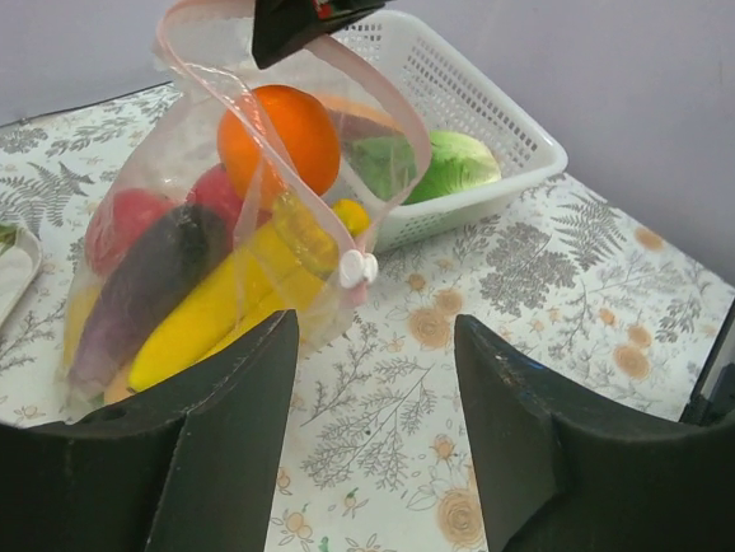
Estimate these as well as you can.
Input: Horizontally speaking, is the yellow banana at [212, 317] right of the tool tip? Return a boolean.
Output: False
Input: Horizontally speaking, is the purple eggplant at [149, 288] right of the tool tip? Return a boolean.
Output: False
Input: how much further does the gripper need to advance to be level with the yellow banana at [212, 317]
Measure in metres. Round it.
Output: Approx. 0.08 m.
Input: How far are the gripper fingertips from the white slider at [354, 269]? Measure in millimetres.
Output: Approx. 58 mm.
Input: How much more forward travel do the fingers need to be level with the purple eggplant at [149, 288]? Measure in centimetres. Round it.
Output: Approx. 9 cm.
